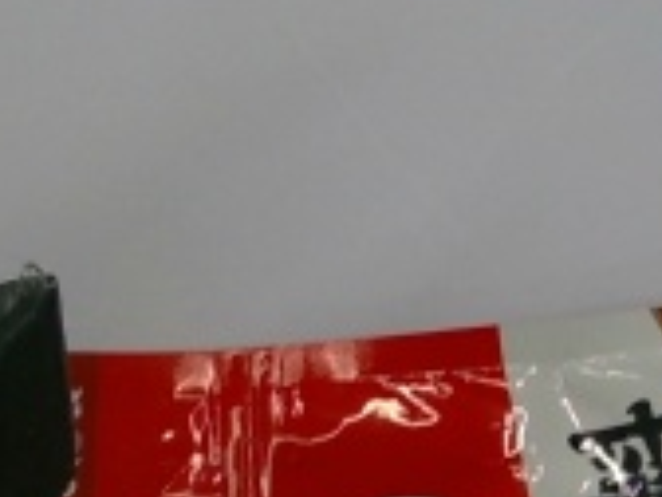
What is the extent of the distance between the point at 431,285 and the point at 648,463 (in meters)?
0.07

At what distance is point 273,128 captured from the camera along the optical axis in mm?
239

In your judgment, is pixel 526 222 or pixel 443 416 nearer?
pixel 443 416

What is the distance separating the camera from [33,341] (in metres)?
0.09

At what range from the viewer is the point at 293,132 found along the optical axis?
9.35 inches

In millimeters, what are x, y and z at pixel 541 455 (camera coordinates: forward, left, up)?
(179, -45, -44)

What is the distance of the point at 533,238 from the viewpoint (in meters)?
0.21

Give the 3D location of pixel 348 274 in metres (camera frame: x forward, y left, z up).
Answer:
(0.213, -0.005, -0.006)

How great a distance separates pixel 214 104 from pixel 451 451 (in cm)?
12.1

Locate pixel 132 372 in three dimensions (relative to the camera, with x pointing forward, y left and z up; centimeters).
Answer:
(18.9, 4.3, -2.7)

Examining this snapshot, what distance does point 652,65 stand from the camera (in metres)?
0.24

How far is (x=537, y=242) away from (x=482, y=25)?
0.250ft

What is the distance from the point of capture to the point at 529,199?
0.724 ft

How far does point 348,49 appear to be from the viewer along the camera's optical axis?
25.2cm

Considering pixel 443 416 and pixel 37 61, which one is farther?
pixel 37 61

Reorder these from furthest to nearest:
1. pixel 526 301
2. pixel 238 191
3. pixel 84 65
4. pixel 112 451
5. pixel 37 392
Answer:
pixel 84 65
pixel 238 191
pixel 526 301
pixel 112 451
pixel 37 392

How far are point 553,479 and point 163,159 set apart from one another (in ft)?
0.43

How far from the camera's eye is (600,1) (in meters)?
0.26

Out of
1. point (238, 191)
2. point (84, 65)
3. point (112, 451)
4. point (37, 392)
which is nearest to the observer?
point (37, 392)

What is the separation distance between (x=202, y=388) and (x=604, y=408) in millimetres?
87

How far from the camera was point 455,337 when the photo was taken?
0.19m

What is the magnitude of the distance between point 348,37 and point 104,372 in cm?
12.4
